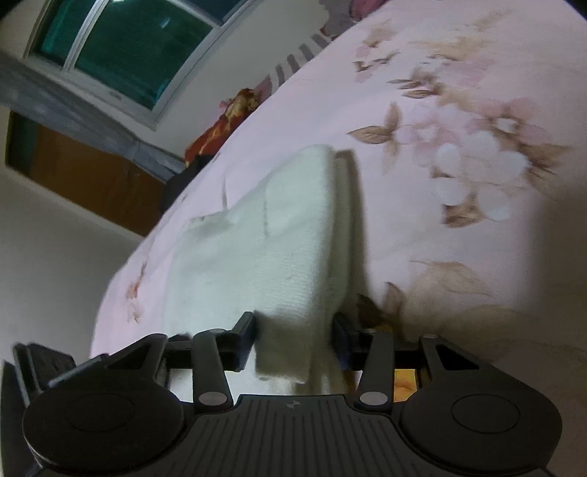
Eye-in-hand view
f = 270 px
**Check the photo: how much farther is the wooden door seen at (84, 172) than the garment seen at (278, 235)? I need it in mm. Answer in a sentence.**
From the viewpoint, the wooden door seen at (84, 172) is farther than the garment seen at (278, 235) by approximately 1648 mm.

**What's the distance from my viewpoint to the surface at (119, 130)? I need it in mm. Answer in a sentence.**
Along the camera's viewing axis, the surface at (119, 130) is 1577 mm out.

**between the surface at (132, 68) and the surface at (122, 162) which is further from camera
Answer in a sentence.**
Of the surface at (132, 68) and the surface at (122, 162), the one farther from the camera is the surface at (122, 162).

